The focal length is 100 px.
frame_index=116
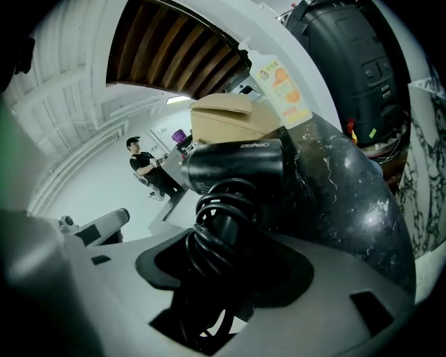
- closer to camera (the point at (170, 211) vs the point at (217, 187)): The point at (217, 187)
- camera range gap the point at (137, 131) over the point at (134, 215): 0.62m
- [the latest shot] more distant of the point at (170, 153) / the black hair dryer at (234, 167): The point at (170, 153)
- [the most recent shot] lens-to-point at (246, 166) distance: 0.10m
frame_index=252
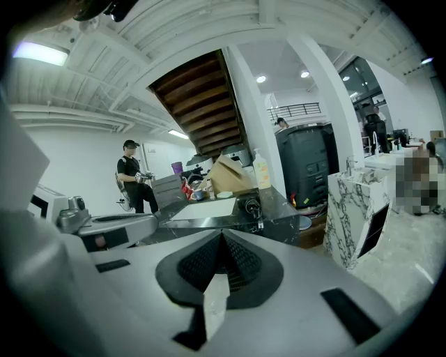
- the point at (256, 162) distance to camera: 0.76m
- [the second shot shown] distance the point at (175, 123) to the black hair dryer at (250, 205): 3.50m
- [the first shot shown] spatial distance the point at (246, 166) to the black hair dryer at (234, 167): 0.01m
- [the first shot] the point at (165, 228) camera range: 0.41m
